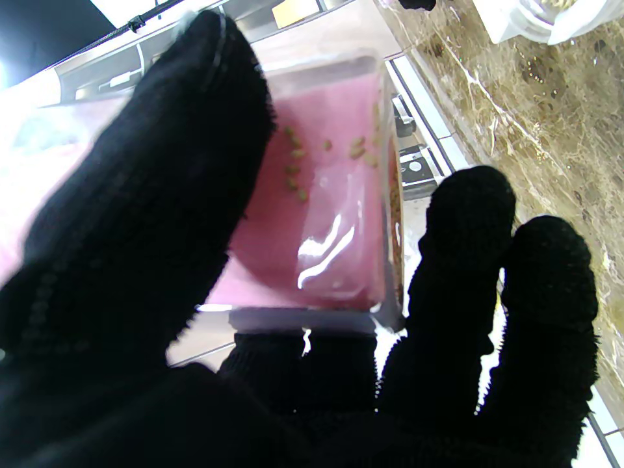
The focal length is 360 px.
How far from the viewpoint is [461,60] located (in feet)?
1.321

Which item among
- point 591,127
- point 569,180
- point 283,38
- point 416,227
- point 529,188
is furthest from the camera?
point 283,38

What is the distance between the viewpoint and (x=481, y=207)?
3.44 inches

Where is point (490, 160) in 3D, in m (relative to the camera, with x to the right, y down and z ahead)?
(0.224, -0.092, 0.445)

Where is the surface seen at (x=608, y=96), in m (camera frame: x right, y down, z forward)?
(0.187, -0.087, 0.220)

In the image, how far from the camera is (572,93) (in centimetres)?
25.1

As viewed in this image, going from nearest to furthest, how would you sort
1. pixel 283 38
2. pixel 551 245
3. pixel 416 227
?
pixel 551 245
pixel 416 227
pixel 283 38

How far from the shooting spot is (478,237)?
8.8 cm

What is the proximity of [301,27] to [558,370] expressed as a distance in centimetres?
96.5

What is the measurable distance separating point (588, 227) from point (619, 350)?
0.445 ft

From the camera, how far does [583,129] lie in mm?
256

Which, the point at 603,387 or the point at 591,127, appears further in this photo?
the point at 603,387

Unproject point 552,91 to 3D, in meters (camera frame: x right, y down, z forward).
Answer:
(0.184, -0.109, 0.270)

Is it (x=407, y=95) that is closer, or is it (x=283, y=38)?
(x=407, y=95)

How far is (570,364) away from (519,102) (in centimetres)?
30.2

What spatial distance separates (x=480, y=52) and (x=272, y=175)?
14.22 inches

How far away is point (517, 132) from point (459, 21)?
132 mm

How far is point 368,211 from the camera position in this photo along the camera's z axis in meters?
0.085

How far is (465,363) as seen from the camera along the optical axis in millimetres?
104

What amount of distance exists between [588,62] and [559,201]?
14.2 cm

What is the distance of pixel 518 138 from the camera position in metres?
0.353

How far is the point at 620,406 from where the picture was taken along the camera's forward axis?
37.8cm

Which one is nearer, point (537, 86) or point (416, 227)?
point (537, 86)
